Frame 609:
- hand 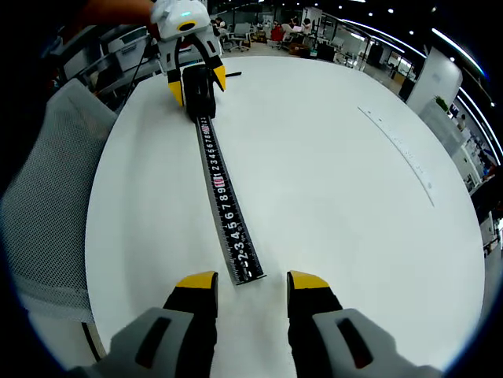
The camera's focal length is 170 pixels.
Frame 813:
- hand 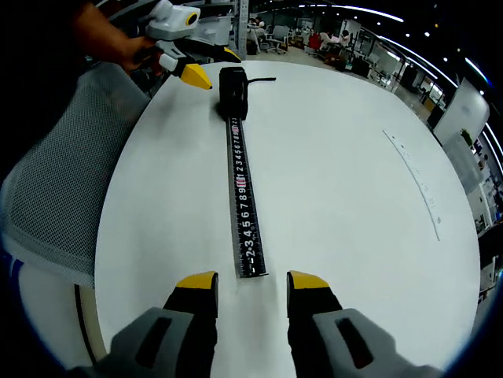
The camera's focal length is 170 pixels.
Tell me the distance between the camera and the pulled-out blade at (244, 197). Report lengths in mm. Around 178 mm.
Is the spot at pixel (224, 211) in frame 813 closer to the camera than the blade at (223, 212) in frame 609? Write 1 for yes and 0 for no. 0
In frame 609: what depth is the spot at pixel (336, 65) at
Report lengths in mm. Around 574 mm.
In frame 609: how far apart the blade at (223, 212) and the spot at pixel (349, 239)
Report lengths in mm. Around 136 mm.
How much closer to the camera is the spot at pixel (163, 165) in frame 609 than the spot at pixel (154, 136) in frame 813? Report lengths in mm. 48 mm.
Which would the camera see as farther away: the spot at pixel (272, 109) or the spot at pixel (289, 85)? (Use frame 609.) The spot at pixel (289, 85).
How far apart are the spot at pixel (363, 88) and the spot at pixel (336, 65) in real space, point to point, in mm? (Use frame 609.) Around 286 mm.
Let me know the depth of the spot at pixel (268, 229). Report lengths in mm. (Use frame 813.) Around 172 mm.
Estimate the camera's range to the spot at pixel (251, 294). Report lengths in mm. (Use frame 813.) Around 138 mm.
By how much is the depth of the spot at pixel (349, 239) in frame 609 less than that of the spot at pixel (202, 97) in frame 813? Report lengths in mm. 157 mm.
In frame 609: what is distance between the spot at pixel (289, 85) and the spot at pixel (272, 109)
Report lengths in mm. Around 143 mm.
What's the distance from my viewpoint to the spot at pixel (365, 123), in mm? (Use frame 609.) Around 277 mm.
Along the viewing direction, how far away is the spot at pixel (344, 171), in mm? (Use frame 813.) Around 219 mm.
